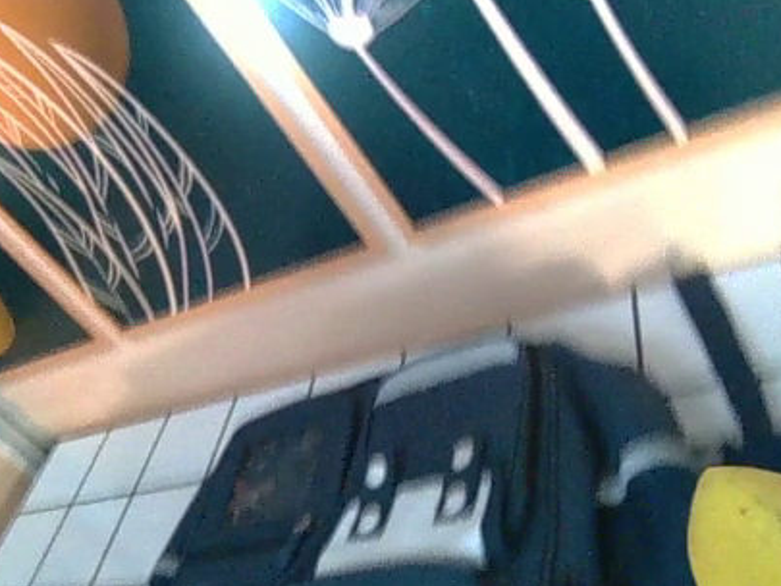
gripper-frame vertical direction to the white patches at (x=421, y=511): Down.
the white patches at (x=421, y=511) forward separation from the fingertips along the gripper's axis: 248 mm.
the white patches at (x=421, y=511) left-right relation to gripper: Right.
